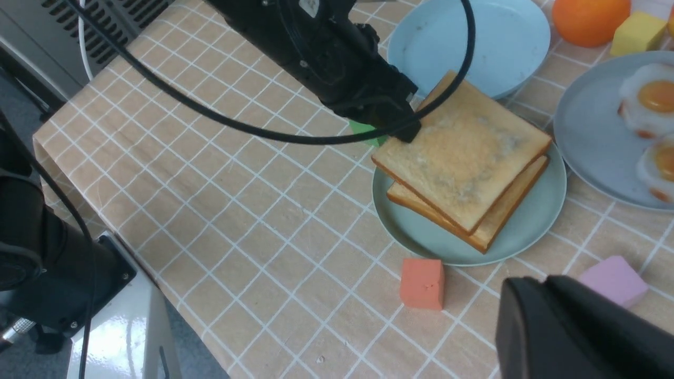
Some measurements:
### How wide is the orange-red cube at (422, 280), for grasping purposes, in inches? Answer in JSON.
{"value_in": 1.5}

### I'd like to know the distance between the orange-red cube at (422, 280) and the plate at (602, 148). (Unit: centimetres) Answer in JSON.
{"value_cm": 22.7}

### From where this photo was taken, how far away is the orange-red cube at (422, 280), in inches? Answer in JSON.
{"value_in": 16.5}

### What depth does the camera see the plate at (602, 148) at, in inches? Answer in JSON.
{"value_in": 18.5}

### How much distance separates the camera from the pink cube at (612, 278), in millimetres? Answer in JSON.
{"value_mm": 380}

